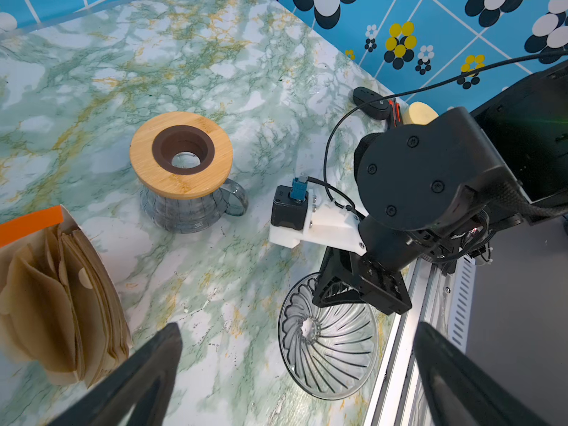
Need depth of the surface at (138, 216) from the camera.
32.4 cm

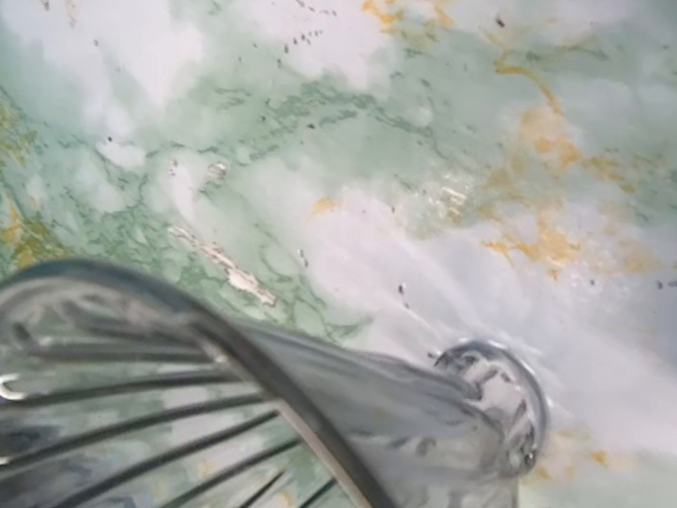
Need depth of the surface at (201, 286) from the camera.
21.1 cm

